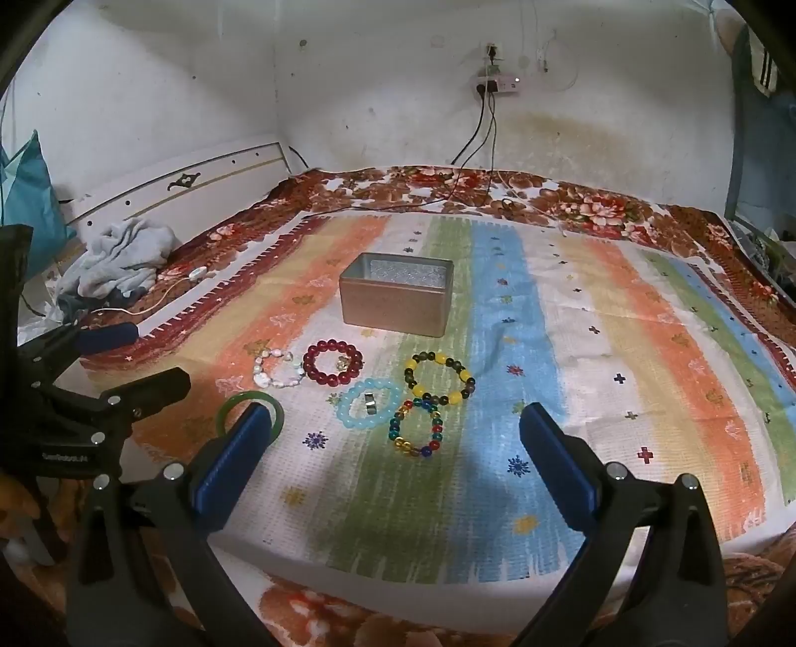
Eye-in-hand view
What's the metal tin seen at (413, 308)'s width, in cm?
Best guess: 14.3 cm.
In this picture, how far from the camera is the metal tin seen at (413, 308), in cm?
Roughly 38.0 cm from the viewpoint.
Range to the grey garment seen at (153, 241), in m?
Close to 0.552 m.
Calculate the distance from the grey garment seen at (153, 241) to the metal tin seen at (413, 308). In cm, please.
66.8 cm
